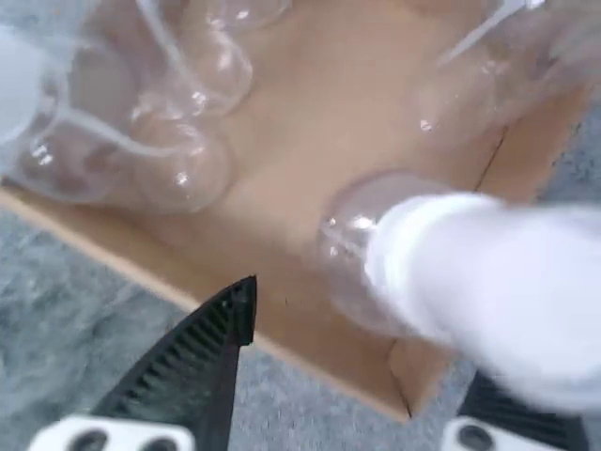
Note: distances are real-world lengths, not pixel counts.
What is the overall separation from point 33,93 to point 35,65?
0.049 ft

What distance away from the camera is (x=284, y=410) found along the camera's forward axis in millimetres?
188

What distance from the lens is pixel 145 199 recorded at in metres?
0.20

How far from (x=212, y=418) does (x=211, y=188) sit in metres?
0.13

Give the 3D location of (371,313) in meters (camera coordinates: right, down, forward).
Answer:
(0.027, 0.038, 0.185)

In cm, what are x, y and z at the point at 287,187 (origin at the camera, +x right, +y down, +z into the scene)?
(-1.0, -1.8, 19.6)

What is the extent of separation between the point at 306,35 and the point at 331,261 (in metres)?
0.11

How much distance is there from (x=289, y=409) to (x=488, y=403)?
11.9cm

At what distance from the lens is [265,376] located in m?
0.19

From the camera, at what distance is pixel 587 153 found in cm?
18.7

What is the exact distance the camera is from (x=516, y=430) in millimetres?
80

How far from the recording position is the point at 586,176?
187 mm

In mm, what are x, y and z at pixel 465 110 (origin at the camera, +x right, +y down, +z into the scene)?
(72, -53, 195)

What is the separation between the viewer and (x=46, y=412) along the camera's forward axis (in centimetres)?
19.1

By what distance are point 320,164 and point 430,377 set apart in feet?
0.34

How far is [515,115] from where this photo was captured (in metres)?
0.18

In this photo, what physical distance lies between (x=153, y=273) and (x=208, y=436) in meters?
0.08

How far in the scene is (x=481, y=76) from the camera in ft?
0.63
